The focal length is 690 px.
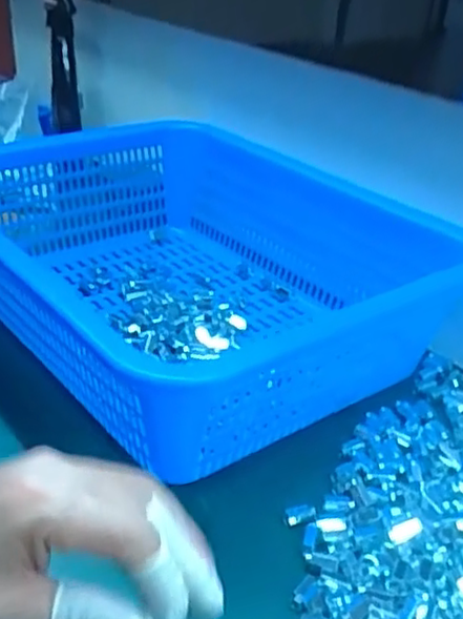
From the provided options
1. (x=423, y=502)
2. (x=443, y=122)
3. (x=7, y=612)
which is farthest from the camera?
(x=443, y=122)

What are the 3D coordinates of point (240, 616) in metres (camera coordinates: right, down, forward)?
(0.006, 0.182, 0.400)

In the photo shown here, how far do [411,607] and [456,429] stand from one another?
210 millimetres

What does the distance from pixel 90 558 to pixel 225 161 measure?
2.023 feet

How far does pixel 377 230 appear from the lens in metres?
0.698

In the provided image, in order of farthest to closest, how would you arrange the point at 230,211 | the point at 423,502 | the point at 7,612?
the point at 230,211
the point at 423,502
the point at 7,612

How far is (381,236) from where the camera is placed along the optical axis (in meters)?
0.698

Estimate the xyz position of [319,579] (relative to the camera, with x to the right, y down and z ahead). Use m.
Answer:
(0.054, 0.167, 0.422)

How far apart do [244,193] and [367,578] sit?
1.732 ft

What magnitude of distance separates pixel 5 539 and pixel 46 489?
24 millimetres

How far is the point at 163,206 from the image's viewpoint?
865 mm

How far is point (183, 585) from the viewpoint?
0.284 m

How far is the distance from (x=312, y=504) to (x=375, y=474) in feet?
0.198

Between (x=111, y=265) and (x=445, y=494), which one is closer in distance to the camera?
(x=445, y=494)

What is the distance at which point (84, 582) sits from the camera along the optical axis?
28.2 cm

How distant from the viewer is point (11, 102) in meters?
0.953

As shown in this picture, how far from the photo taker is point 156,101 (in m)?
1.015

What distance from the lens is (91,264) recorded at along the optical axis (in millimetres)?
783

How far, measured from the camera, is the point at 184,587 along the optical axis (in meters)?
0.285

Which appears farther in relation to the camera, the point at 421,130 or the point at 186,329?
the point at 421,130

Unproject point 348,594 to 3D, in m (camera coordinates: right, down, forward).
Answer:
(0.069, 0.170, 0.406)

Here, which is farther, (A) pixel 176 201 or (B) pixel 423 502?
(A) pixel 176 201

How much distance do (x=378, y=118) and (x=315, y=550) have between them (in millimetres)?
546
